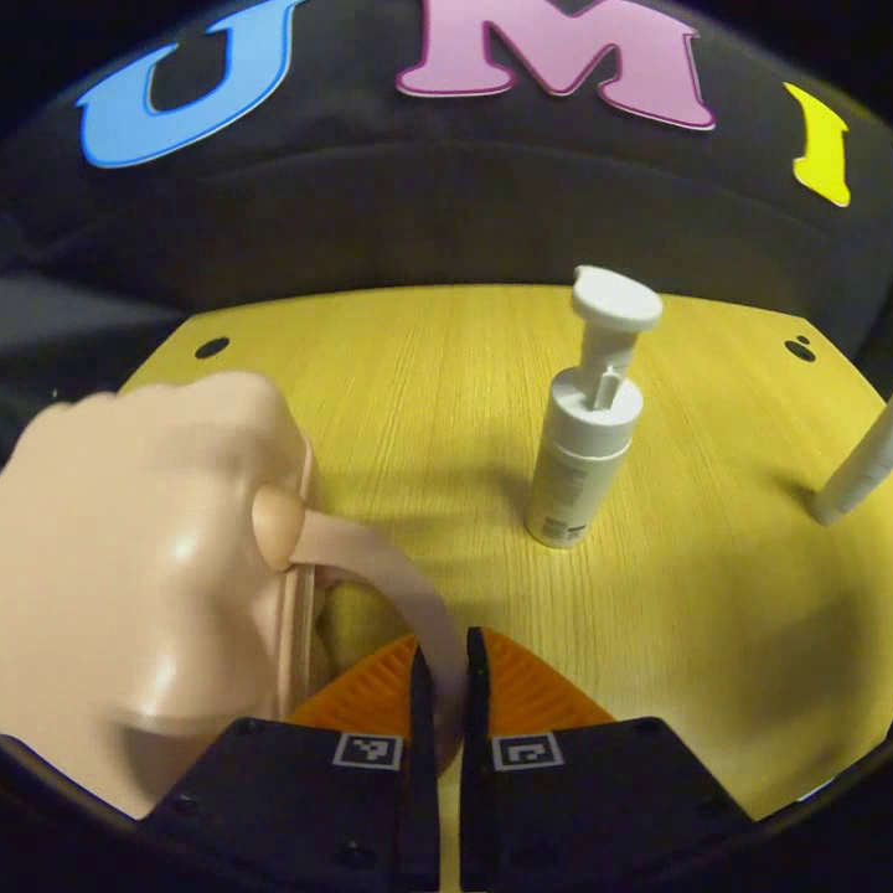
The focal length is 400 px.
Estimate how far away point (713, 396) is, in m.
0.359
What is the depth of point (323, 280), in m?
0.501
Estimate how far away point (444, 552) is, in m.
0.268
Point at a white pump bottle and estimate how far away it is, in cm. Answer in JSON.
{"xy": [594, 398], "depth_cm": 16.7}
